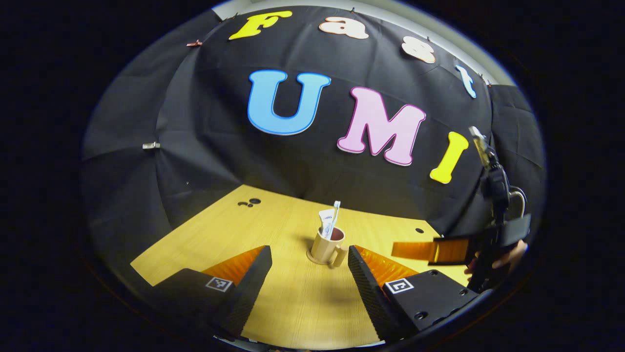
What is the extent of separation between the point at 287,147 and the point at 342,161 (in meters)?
0.24

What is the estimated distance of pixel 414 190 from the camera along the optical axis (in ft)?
2.16

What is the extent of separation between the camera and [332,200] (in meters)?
0.72

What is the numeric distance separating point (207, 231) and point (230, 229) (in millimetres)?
75

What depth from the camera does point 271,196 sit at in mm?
700

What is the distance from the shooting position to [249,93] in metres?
0.52

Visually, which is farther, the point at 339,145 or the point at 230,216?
the point at 339,145

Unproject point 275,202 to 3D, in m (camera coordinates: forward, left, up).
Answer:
(0.659, 0.160, -0.109)

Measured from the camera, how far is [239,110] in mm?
551

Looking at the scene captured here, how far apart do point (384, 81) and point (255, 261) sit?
0.77m

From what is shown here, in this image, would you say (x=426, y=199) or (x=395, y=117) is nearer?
(x=395, y=117)

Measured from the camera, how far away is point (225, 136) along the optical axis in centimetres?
58.7

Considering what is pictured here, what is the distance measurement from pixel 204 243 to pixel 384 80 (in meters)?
0.93

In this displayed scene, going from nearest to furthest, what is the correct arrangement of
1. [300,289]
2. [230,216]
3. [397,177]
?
1. [300,289]
2. [230,216]
3. [397,177]

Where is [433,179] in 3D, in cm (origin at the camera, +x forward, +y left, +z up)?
(62.7, -61.9, 0.2)

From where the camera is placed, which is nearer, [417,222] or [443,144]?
[443,144]

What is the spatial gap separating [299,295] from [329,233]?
18.9cm

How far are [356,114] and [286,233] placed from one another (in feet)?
1.84

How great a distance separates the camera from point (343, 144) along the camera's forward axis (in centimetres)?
60.4

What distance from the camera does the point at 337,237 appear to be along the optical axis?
38.9 cm

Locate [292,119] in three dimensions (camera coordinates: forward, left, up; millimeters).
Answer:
(559, 78, 267)

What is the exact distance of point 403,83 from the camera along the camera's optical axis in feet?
1.59

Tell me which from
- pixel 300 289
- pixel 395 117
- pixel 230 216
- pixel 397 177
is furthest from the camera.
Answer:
pixel 397 177
